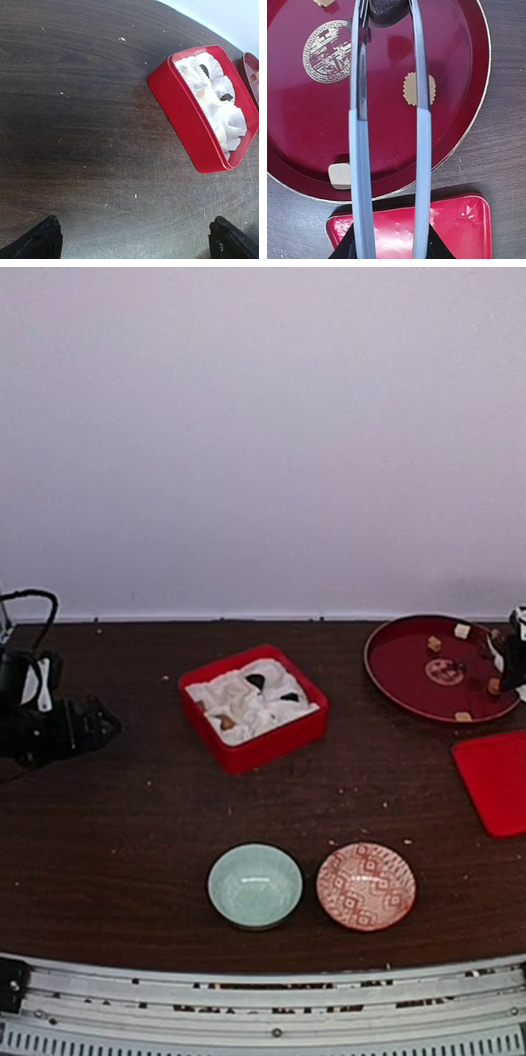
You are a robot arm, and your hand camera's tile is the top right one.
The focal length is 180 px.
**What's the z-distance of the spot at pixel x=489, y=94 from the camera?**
0.160 metres

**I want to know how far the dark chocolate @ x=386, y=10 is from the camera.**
0.089 metres

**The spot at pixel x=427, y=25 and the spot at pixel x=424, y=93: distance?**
0.132 metres

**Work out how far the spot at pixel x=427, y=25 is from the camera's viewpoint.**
0.157 metres

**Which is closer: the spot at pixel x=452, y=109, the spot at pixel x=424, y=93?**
the spot at pixel x=424, y=93

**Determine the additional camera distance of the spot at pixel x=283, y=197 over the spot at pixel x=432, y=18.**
0.043 metres

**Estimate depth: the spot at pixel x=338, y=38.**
0.166 metres

